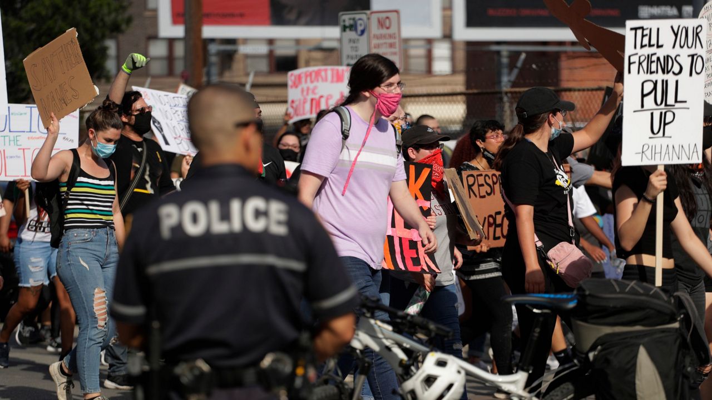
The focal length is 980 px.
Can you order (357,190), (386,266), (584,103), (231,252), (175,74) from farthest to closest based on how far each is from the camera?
(175,74)
(584,103)
(386,266)
(357,190)
(231,252)

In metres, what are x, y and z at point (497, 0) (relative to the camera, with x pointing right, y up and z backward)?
(4.73, 6.71, -32.78)

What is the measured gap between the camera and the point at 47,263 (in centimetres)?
891

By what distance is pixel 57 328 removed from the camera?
10.1 metres

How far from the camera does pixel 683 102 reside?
5.59 metres

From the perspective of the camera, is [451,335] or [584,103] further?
[584,103]

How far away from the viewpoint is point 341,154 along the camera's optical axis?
17.1 ft

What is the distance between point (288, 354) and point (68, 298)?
17.5ft

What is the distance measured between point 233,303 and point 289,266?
0.21 m

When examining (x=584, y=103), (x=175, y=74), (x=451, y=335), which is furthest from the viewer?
(x=175, y=74)

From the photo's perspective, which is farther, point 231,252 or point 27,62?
point 27,62

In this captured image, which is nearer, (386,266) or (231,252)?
(231,252)

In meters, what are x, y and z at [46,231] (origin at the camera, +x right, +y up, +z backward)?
(-2.77, -0.28, -8.74)

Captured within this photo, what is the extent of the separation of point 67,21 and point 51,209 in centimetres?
2080

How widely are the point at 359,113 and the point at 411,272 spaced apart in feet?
5.50

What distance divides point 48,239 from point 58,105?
196 cm

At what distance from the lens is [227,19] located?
32.4m

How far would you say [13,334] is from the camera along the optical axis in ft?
36.7

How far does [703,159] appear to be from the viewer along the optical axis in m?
6.44

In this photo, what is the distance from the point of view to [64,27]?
2527cm

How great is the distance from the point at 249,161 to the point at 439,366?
1487 millimetres

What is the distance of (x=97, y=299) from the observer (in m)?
6.49

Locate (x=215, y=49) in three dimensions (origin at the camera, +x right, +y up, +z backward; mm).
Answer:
(-3758, 4026, -26125)
